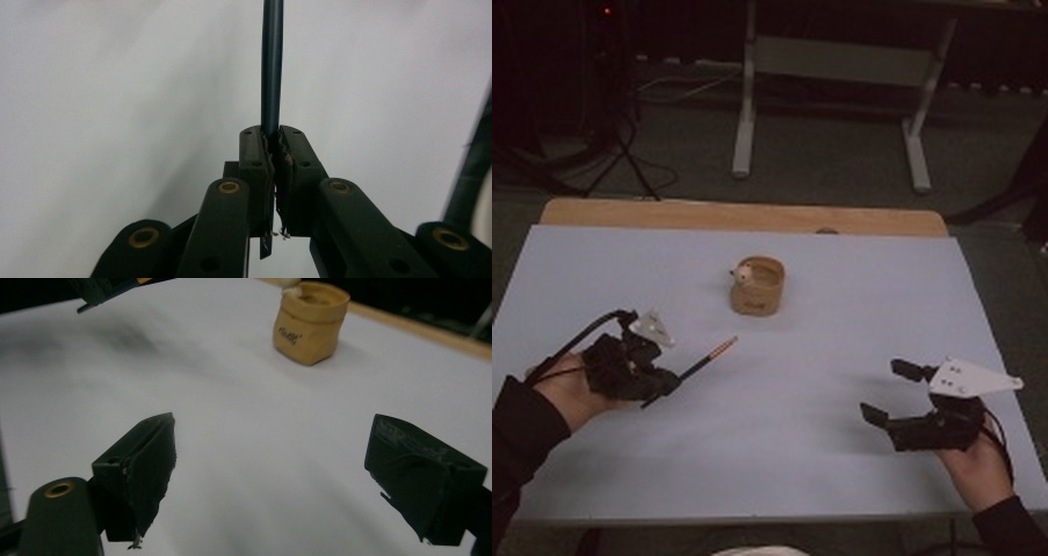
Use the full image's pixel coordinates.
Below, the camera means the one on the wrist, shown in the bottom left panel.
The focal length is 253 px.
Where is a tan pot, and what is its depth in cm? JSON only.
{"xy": [310, 322], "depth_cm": 28.1}
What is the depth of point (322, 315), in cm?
27.3
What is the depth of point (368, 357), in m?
0.334
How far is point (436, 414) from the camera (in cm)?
25.7
